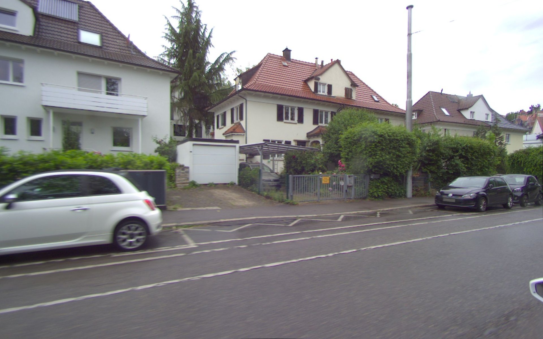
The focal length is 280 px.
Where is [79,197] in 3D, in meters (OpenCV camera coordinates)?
(-3.47, 0.44, 4.97)

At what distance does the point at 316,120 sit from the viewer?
24.5m

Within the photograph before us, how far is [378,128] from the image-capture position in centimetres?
1335

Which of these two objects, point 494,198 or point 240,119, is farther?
point 240,119

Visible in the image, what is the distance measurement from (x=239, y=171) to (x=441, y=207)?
996cm

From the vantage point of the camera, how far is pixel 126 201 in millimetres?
5300

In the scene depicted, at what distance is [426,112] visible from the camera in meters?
35.4

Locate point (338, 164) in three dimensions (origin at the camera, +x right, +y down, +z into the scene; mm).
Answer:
(4815, -508, 20783)

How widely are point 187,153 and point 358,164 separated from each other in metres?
8.69

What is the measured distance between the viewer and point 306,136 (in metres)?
24.2

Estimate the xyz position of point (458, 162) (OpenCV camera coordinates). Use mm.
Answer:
(10727, -503, 16194)

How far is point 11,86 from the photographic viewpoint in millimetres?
13890

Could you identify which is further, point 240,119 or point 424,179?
point 240,119

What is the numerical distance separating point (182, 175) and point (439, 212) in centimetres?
1182

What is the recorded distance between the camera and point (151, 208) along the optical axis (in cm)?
566

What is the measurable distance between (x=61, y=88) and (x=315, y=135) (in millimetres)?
16877

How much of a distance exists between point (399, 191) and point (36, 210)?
14813 mm

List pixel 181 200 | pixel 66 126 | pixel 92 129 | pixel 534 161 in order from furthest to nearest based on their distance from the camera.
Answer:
pixel 534 161 → pixel 92 129 → pixel 66 126 → pixel 181 200

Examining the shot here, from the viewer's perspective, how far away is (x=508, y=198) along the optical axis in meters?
13.0

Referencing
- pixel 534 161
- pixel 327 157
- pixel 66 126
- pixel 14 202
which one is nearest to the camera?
pixel 14 202

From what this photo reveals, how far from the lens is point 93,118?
15859 mm

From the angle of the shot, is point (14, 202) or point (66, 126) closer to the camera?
point (14, 202)

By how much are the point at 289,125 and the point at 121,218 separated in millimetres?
19017
